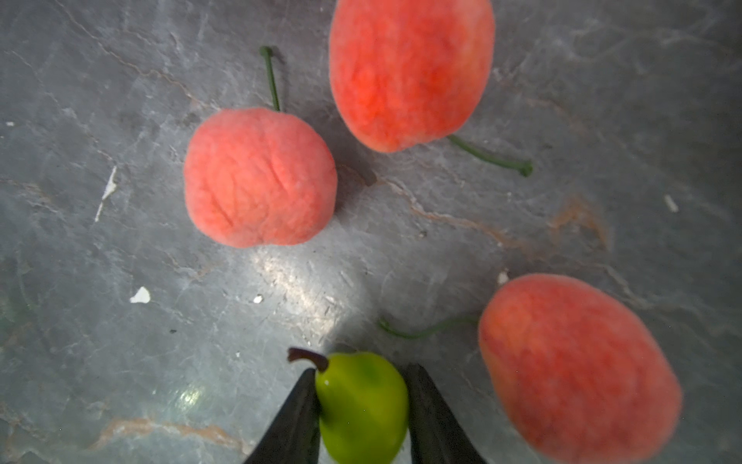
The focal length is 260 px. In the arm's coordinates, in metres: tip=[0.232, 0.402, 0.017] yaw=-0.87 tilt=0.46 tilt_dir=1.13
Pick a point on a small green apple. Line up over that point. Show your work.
Small green apple: pixel (361, 410)
Where the gripper would land: (359, 379)
Gap right in the image ≈ 0.005 m
Gap up in the image ≈ 0.004 m
Image right, in the arm's axes = (cos(yaw), sin(yaw)) = (cos(-0.87), sin(-0.87)) = (0.645, -0.764)
Image up, in the arm's axes = (-sin(yaw), cos(yaw)) = (0.764, 0.645)
Move = gap right × image right + gap up × image up = 0.005 × (0.645, -0.764) + 0.004 × (0.764, 0.645) = (0.006, -0.001) m
New position = tip + move = (0.232, 0.402) + (0.006, -0.001) = (0.238, 0.401) m
Distance to move = √(0.006² + (-0.001)²) = 0.006 m
Lined up to begin with (within 0.02 m)? 0.006 < 0.02, so yes
